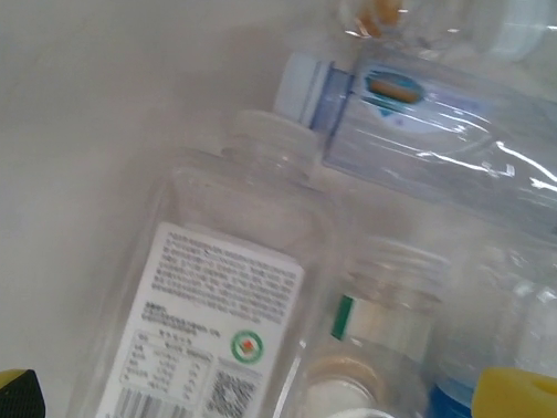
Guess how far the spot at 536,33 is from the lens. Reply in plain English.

Depth: 0.190 m.

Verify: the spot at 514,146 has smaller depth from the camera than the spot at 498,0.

no

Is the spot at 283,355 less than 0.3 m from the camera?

yes

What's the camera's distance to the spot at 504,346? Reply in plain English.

The depth is 0.221 m.

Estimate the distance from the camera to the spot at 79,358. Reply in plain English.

0.210 m.

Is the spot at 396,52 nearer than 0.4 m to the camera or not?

yes

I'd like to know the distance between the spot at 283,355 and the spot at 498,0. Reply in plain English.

It's about 0.171 m.

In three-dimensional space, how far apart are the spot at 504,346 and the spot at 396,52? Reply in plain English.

approx 0.152 m

